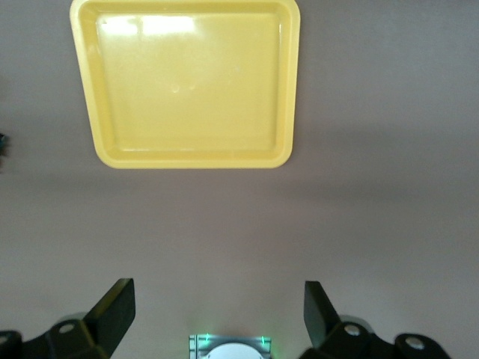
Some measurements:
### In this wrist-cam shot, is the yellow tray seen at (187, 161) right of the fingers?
No.

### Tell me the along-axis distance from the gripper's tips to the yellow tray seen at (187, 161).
34.8 centimetres.

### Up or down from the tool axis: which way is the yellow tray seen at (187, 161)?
Up.

